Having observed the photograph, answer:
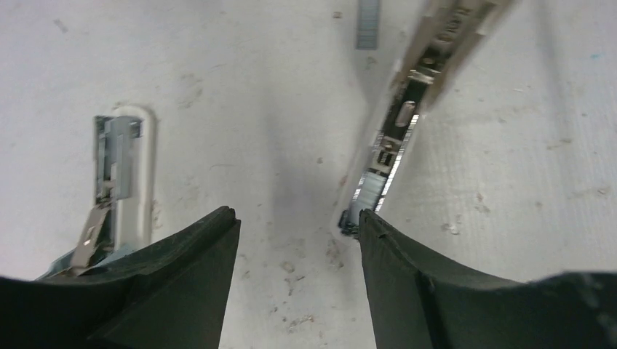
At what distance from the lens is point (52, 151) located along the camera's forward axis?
0.779 feet

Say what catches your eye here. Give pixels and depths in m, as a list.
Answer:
- opened stapler (134,182): 0.219 m
- open stapler (120,167): 0.204 m

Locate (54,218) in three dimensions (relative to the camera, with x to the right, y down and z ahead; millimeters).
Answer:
(-195, 31, 241)

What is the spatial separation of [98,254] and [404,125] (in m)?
0.196

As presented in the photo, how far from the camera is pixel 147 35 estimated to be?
0.221 m

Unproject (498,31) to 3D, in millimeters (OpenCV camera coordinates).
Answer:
(117, -90, 190)

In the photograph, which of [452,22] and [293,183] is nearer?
[452,22]

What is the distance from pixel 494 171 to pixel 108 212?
24.5 centimetres

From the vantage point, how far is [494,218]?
0.197 metres

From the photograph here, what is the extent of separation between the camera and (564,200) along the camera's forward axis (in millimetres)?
191

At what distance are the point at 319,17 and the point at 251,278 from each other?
7.19 inches

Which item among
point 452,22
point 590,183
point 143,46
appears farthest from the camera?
point 143,46

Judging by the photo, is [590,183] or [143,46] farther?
[143,46]

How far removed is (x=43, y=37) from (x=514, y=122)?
1.100ft

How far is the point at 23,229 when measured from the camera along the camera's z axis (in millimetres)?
245

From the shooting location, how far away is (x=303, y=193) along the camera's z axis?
0.213 meters

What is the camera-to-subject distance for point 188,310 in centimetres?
9.0

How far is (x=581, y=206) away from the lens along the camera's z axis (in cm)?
19.0
